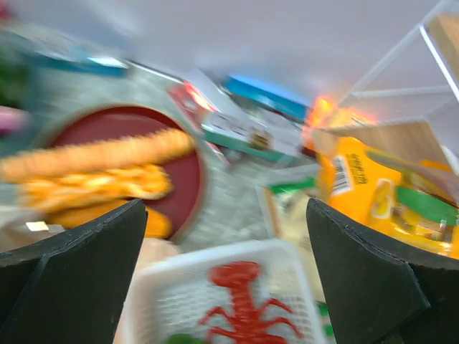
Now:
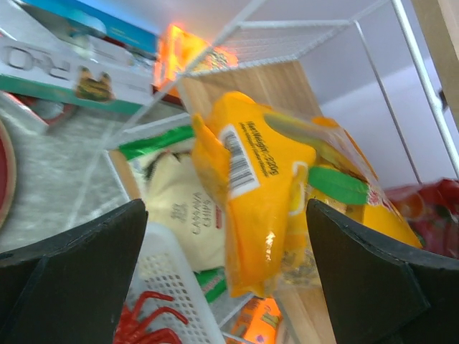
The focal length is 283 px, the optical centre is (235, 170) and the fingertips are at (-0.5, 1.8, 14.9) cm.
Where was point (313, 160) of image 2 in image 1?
[399, 180]
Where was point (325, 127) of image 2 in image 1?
[432, 168]
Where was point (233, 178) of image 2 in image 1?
[335, 185]
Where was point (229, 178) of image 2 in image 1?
[332, 186]
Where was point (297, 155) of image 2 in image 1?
[384, 175]
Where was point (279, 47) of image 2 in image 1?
[402, 110]
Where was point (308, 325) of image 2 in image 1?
out of view
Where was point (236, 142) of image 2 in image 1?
[340, 164]
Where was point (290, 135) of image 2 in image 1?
[384, 164]
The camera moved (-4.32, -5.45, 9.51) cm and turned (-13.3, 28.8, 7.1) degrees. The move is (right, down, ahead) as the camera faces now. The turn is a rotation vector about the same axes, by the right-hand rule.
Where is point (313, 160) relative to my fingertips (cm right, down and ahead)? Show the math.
In image 1: (399, 180)
Lens distortion: small
Corrected for the turn = (399, 180) rotated by (13.3, -28.8, -7.1) degrees = (239, 106)
Parallax in x = 239 - 313 = -74 px
Pixels from centre = 239 - 235 = 4 px
Depth = (focal length * move right - pixels from centre * move ahead) / parallax = (283 * (-4.32) - 4 * 9.51) / (-74) = (-1222.56 - 38.04) / (-74) = -1260.6 / (-74) = 17.0 cm
Right of the camera = (x - centre x) * depth / focal length = (313 - 235) * 17.0 / 283 = 4.7 cm
Down from the camera = (y - centre y) * depth / focal length = (160 - 170) * 17.0 / 283 = -0.6 cm
Offset = (right, down, depth) - fingertips = (4.7, -0.6, 17.0) - (-0.5, 1.8, 14.9) = (5.2, -2.4, 2.1) cm
Between the fingers? no
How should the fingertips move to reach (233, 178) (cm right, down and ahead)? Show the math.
In image 1: (335, 185)
Lens distortion: small
Corrected for the turn = (335, 185) rotated by (13.3, -28.8, -7.1) degrees = (186, 115)
Parallax in y = 115 - 178 = -63 px
Pixels from centre = 115 - 170 = -55 px
Depth = (focal length * move down - pixels from centre * move ahead) / parallax = (283 * (-5.45) - (-55) * 9.51) / (-63) = (-1542.35 - (-523.05)) / (-63) = -1019.3 / (-63) = 16.2 cm
Right of the camera = (x - centre x) * depth / focal length = (233 - 235) * 16.2 / 283 = -0.1 cm
Down from the camera = (y - centre y) * depth / focal length = (178 - 170) * 16.2 / 283 = 0.5 cm
Offset = (right, down, depth) - fingertips = (-0.1, 0.5, 16.2) - (-0.5, 1.8, 14.9) = (0.4, -1.3, 1.3) cm
Between the fingers? no
